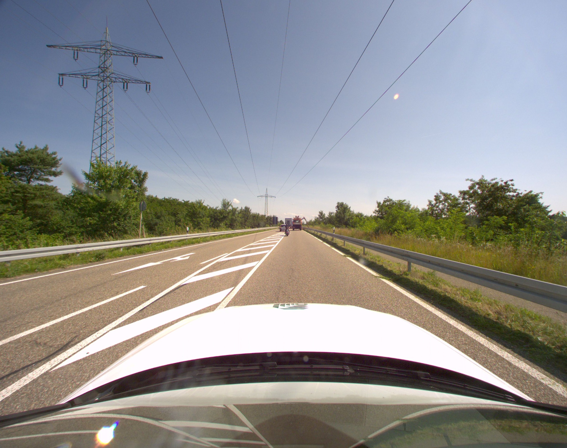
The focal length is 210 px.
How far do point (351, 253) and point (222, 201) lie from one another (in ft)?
105

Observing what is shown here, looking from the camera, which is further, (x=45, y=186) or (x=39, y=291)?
(x=45, y=186)

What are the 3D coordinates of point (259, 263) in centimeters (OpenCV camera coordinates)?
(-110, 157, 838)

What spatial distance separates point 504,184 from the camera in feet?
47.4

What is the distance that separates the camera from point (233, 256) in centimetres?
1017

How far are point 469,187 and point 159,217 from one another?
62.9 m

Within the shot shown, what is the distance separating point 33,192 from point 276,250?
1272 inches

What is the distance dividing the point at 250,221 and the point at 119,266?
5982 centimetres

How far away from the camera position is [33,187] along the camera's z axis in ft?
83.8

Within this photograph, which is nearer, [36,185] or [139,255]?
[139,255]

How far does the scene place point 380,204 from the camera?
34.0 metres

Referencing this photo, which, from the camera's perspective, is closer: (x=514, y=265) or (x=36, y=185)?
(x=514, y=265)

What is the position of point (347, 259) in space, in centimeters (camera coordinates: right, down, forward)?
(259, 155, 909)

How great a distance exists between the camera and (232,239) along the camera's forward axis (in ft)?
73.3

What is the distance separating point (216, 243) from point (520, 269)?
16.6 metres

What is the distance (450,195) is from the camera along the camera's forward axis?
23.1 m

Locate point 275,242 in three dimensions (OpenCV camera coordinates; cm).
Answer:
(-97, 165, 1756)

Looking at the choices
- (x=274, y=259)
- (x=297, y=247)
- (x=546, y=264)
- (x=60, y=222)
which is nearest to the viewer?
(x=546, y=264)

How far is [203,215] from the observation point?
3227 cm

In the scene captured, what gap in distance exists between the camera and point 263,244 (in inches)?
657

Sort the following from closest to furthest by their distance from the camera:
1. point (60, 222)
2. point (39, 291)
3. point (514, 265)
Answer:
point (39, 291) < point (514, 265) < point (60, 222)

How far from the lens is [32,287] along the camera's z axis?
5.36 m

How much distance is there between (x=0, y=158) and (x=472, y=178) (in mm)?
32323
